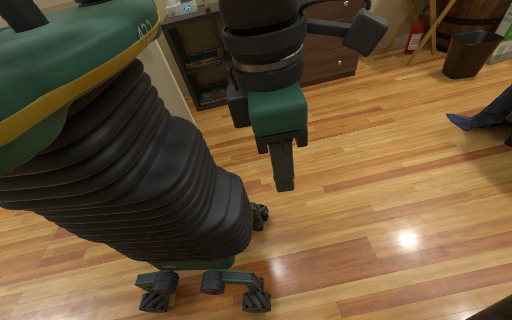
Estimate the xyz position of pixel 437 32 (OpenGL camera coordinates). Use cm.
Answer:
(176.8, 124.2, -207.4)

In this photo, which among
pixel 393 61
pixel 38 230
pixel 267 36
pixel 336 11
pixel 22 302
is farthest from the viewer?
pixel 393 61

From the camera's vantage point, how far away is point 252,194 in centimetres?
133.4

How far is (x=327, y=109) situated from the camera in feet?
5.89

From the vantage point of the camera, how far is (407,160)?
1307 millimetres

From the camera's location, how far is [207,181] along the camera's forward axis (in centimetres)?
61.5

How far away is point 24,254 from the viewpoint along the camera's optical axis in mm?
1322

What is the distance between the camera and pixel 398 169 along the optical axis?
1.27m

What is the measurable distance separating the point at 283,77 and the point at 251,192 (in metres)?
1.20

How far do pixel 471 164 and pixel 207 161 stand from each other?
149.1 centimetres

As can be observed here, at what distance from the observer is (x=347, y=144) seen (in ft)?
4.87

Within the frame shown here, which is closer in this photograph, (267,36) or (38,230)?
(267,36)

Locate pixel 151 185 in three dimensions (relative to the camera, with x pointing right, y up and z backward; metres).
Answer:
(-0.222, -0.054, -0.452)

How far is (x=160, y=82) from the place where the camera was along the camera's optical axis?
1026mm

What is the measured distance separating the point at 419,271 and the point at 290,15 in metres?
1.17

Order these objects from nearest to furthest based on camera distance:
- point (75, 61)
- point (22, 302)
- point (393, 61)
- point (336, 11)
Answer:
point (75, 61)
point (22, 302)
point (336, 11)
point (393, 61)

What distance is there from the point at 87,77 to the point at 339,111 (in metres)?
1.76

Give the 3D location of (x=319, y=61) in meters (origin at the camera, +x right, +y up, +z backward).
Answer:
(0.571, 0.886, -1.915)

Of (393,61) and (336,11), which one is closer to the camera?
(336,11)

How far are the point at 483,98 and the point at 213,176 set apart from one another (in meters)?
2.07

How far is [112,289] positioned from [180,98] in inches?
40.68

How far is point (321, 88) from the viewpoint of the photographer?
203.8 cm
